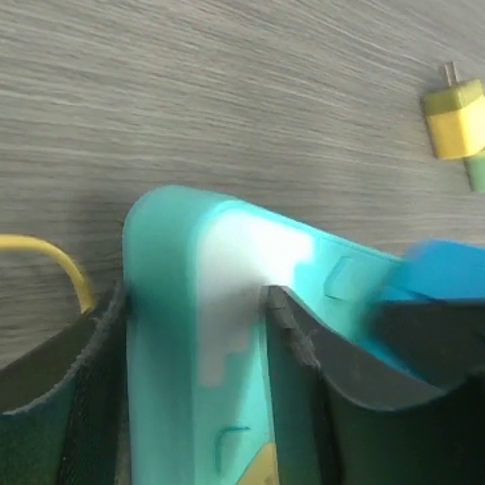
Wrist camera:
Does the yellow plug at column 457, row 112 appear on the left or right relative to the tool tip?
Easy: right.

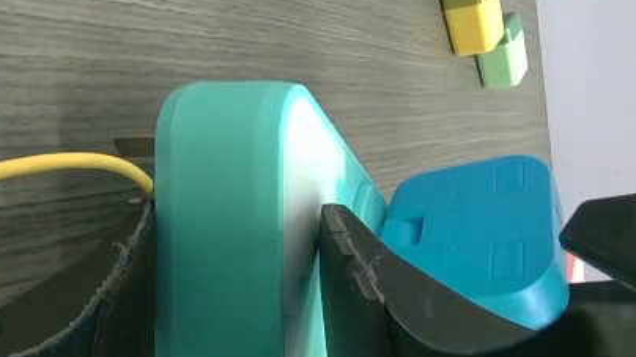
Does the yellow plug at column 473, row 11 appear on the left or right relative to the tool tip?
Easy: right.

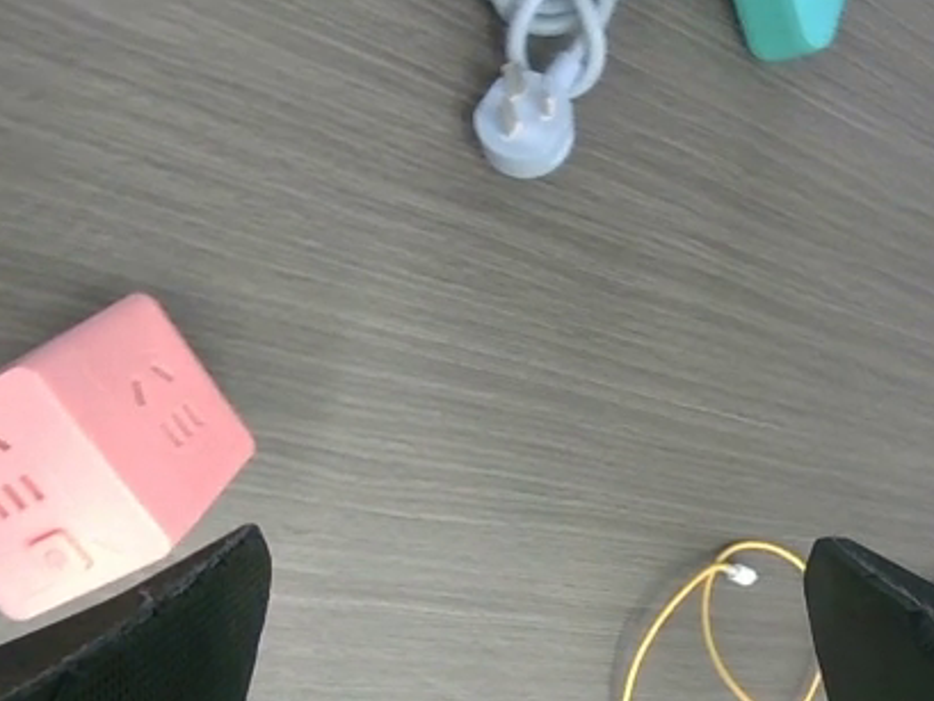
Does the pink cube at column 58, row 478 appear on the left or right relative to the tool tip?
Easy: left.

